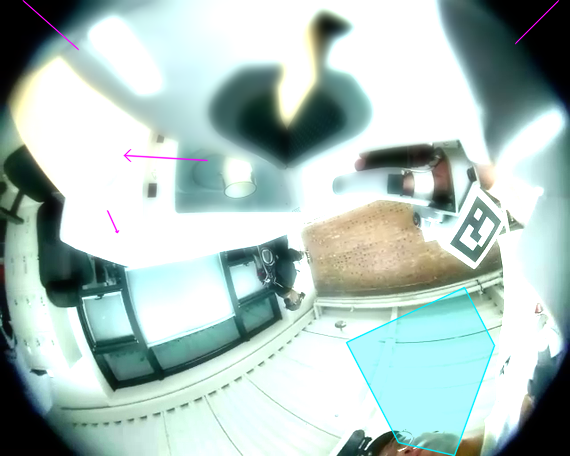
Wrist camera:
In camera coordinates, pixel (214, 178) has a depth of 0.4m.
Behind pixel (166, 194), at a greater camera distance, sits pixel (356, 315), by 2.1m.
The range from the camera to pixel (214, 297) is 1.8m.
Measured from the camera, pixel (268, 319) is 2.4m away.
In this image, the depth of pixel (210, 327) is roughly 1.6m.
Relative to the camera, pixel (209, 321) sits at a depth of 1.6m.
